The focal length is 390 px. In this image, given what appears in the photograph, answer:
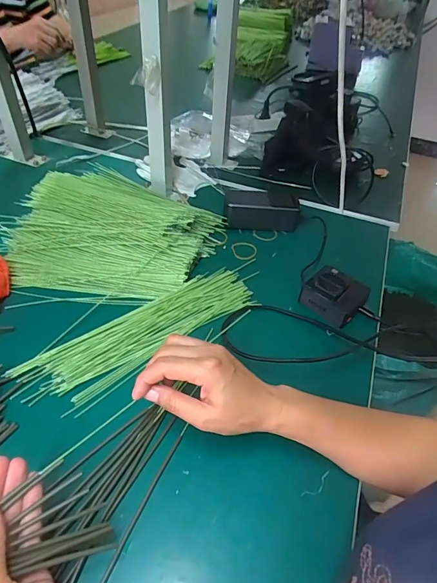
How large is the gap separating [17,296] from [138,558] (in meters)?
0.37

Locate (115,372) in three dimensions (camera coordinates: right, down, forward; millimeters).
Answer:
(-126, 99, 474)

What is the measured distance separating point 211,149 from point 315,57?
704mm

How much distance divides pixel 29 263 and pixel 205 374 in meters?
0.37

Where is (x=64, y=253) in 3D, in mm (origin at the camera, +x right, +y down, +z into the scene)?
(-229, -56, 577)

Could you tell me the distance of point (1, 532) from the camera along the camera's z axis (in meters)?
0.28

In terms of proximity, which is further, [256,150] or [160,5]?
[256,150]

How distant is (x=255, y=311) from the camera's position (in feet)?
1.83

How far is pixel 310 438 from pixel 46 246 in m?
0.46

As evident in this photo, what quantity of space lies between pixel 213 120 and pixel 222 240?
29.0 centimetres

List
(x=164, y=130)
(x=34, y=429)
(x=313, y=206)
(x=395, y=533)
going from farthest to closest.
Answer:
(x=313, y=206) → (x=164, y=130) → (x=34, y=429) → (x=395, y=533)

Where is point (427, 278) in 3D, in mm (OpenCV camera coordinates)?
(454, -29, 842)

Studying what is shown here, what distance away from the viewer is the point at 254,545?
35.7 cm

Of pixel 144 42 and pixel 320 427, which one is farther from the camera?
pixel 144 42

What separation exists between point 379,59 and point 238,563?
162.2cm

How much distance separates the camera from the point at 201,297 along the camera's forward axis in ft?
1.81

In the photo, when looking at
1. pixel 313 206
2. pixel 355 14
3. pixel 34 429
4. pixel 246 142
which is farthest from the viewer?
pixel 355 14

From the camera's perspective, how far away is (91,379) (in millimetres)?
463

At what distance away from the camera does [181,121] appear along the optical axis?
858 mm

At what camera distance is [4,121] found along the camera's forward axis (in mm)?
716

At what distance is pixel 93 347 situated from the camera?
0.48 meters

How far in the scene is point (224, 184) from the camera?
77.9 centimetres

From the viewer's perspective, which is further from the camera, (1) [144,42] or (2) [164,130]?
(2) [164,130]
